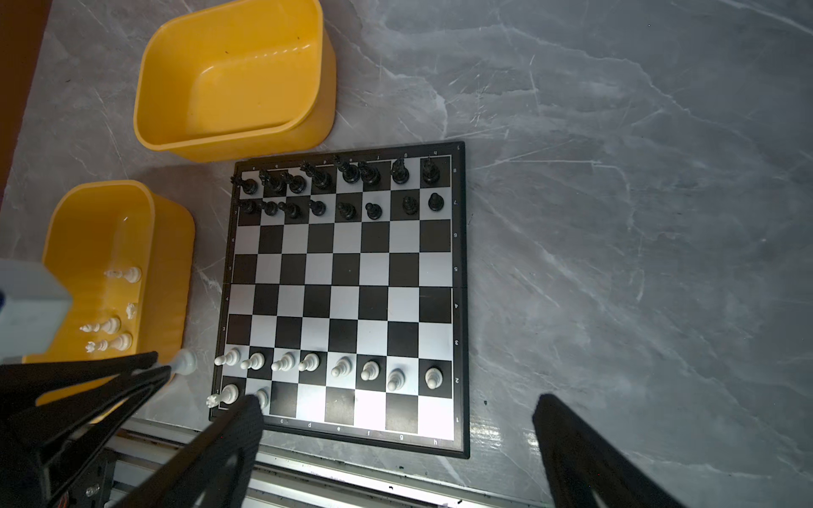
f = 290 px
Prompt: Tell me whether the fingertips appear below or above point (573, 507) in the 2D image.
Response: above

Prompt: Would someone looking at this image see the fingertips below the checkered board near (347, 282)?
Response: yes

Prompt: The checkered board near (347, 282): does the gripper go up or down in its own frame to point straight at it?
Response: down

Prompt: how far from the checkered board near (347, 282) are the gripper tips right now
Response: approx 8.5 in

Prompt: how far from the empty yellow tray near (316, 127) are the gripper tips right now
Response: approx 11.8 in

